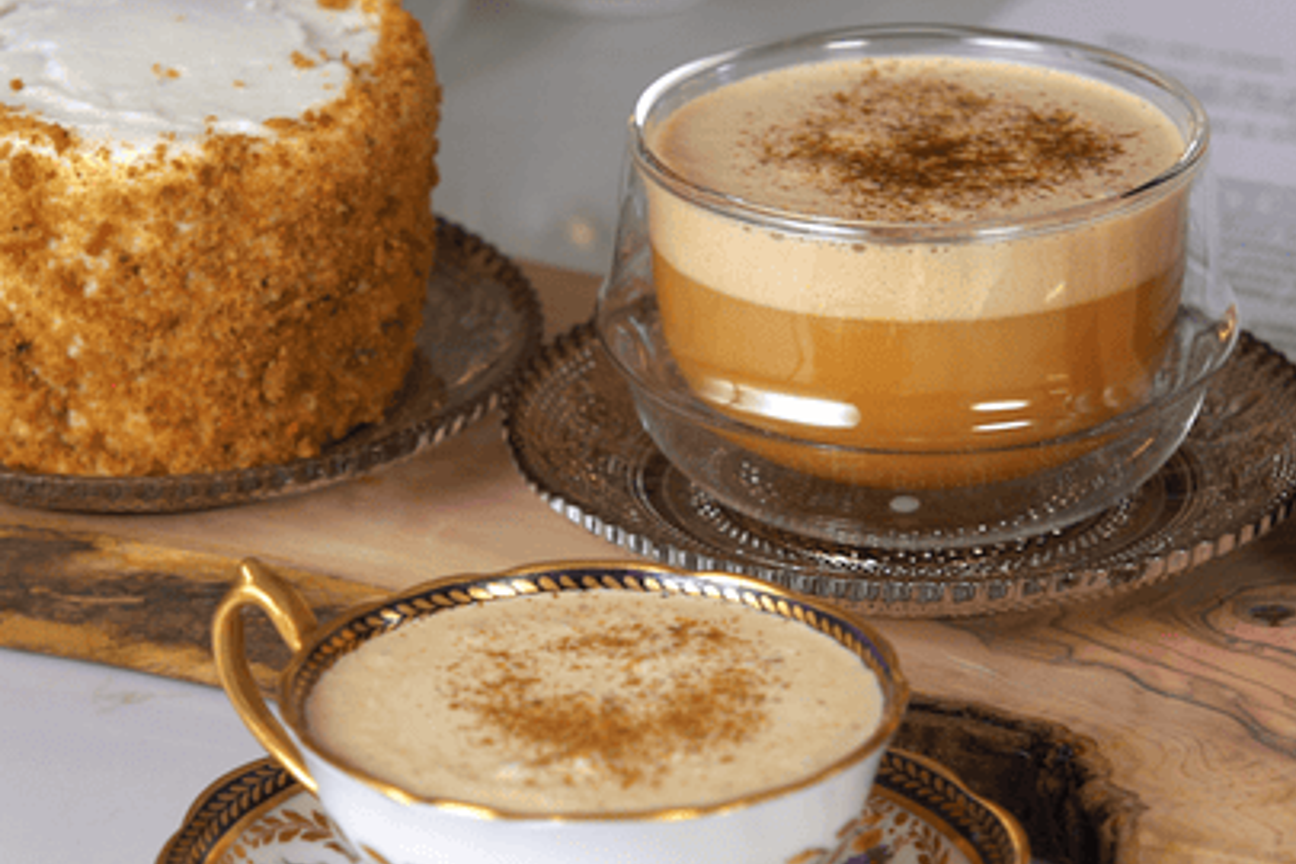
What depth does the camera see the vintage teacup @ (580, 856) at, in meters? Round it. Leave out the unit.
0.52

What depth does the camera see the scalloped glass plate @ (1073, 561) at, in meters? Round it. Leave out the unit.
0.65

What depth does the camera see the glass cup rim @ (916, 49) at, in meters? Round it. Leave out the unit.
0.72

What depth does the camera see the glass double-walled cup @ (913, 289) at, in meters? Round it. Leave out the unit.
0.63

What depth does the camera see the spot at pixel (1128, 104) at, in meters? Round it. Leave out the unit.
0.69

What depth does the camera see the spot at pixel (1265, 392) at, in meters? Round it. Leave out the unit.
0.73

